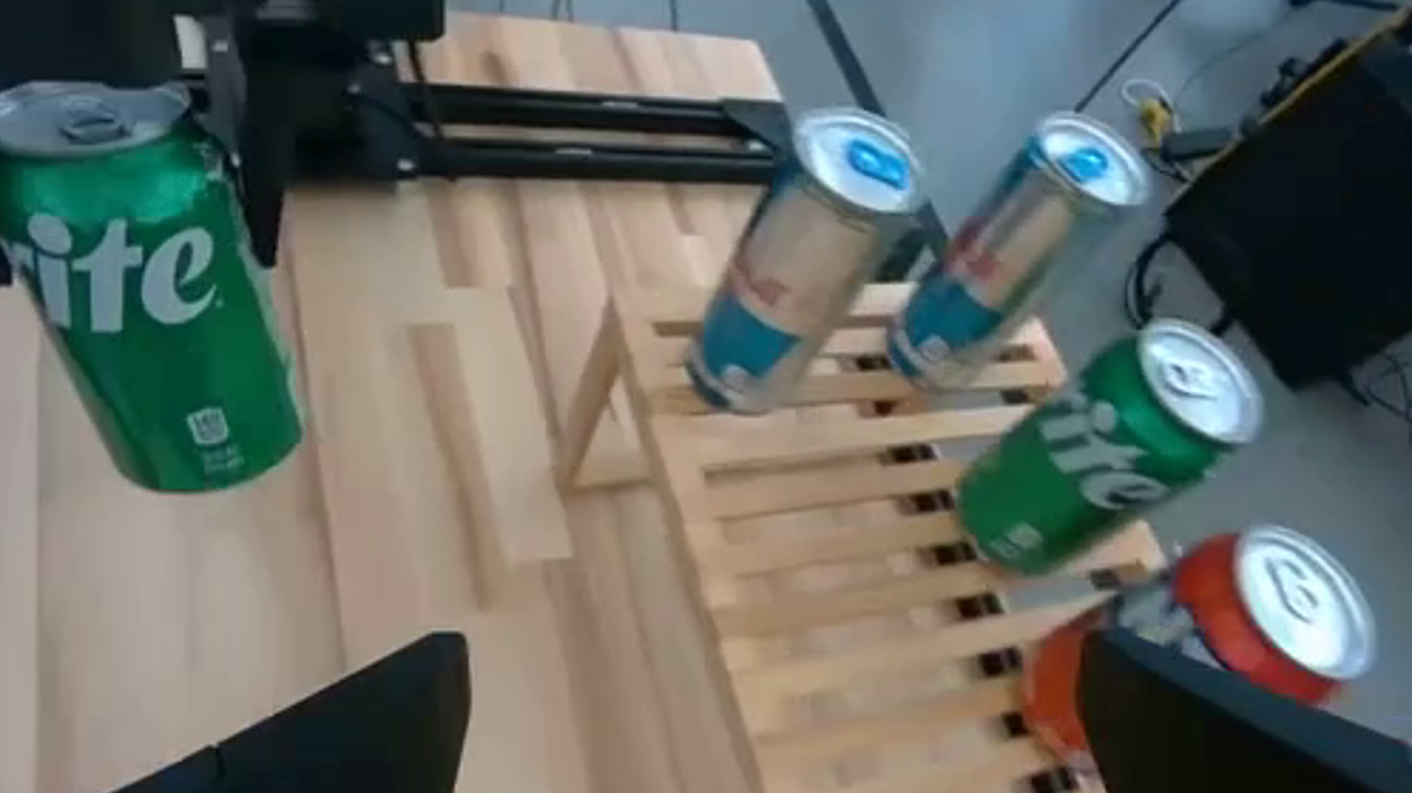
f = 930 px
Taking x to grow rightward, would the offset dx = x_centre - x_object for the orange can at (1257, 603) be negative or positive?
negative

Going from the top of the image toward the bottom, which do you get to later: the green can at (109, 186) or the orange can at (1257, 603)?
the orange can

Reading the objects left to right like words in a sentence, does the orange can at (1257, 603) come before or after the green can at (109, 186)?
after

